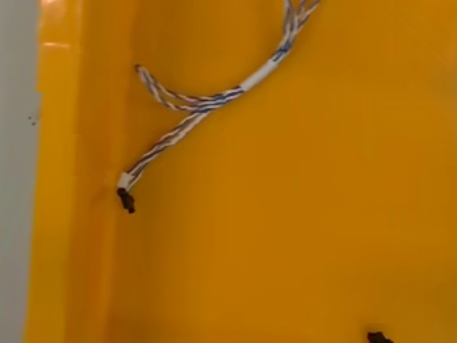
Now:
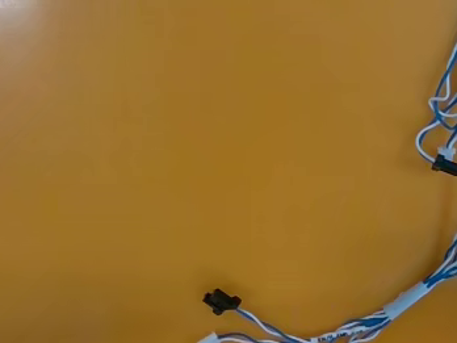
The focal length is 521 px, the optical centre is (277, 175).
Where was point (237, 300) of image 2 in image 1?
[389, 342]
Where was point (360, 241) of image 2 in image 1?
out of view
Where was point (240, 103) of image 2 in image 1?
[432, 216]
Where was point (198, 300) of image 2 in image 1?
[362, 335]
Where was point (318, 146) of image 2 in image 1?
out of view
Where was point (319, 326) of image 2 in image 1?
out of view
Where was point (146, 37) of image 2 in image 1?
[390, 162]
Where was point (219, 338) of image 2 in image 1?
out of view
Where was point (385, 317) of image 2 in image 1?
out of view
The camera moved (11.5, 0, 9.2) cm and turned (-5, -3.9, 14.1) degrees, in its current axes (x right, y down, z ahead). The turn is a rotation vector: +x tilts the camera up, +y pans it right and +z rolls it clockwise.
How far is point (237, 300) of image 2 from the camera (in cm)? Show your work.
In image 1: (389, 342)
Lens distortion: small
Corrected for the turn = (389, 342) rotated by (5, 3.9, -14.1) degrees = (456, 260)
Shift in x = 456 - 237 = 219 px
Pixels from centre = 456 - 277 = 179 px
Depth = (focal length * move right - pixels from centre * move ahead) / shift = (521 * 11.5 - 179 * 9.2) / 219 = (5991.5 - 1646.8) / 219 = 4344.7 / 219 = 19.8 cm
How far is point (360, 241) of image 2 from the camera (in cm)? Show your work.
In image 1: out of view, so can't triangulate
Estimated depth ~ 19.8 cm
